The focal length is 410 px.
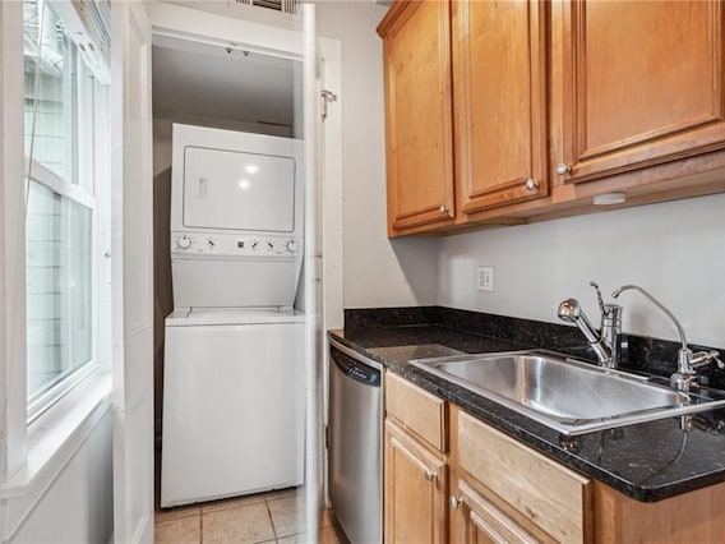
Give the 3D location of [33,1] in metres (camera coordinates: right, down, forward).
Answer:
(-0.97, -0.79, 1.20)

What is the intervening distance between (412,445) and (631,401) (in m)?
0.61

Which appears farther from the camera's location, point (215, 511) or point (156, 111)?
point (156, 111)

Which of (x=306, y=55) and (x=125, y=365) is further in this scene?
(x=306, y=55)

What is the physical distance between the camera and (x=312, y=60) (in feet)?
6.16

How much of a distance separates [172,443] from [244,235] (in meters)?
1.13

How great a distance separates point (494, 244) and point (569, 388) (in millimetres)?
747

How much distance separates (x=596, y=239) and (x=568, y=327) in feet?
1.06

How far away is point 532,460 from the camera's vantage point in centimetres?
76

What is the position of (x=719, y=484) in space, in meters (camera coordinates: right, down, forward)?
(0.57, 0.34, 0.64)

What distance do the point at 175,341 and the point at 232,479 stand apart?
0.77 m

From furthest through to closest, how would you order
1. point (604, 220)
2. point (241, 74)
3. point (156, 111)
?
point (156, 111)
point (241, 74)
point (604, 220)

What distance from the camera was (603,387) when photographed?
1150 millimetres

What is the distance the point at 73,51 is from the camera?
63.7 inches

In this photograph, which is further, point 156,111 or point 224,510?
point 156,111

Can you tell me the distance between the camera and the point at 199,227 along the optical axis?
2.26 metres

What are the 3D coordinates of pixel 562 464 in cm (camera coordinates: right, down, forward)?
(35, 33, 70)

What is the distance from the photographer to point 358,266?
2.09m

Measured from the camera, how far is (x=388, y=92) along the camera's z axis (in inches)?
81.3

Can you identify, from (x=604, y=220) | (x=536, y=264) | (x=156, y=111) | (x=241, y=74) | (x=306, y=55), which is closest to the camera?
(x=604, y=220)

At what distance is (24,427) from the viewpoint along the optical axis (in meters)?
0.97

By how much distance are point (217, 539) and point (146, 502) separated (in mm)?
394

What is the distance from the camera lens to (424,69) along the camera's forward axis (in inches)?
68.1
